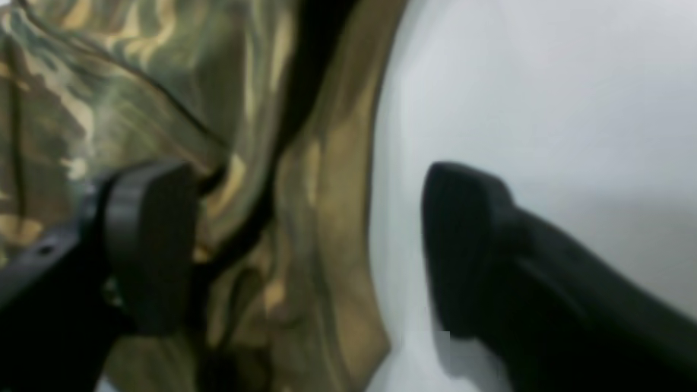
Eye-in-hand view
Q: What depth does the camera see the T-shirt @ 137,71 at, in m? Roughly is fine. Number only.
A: 0.18
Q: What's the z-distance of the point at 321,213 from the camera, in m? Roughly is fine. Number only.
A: 0.14
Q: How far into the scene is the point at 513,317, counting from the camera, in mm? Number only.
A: 78
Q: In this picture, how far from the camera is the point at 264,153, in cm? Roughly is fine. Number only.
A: 15
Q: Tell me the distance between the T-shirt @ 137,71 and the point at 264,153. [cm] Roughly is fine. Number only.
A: 9
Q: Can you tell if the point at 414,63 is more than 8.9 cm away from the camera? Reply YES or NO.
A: YES
